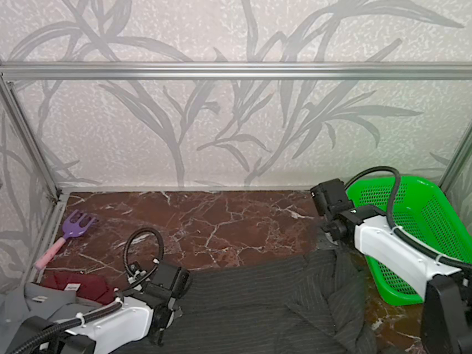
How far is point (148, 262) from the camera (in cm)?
108.7
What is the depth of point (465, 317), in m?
0.53
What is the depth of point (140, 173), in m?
1.25
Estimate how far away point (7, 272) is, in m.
1.04
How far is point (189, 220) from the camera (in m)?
1.18
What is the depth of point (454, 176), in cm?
121.7
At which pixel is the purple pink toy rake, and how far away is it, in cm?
(73, 228), 114.7 cm
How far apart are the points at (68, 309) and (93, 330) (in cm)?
39.3
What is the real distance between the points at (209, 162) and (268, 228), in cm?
26.9
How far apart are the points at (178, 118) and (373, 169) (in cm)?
53.3
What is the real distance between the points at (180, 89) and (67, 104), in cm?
30.0
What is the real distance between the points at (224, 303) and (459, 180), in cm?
80.5
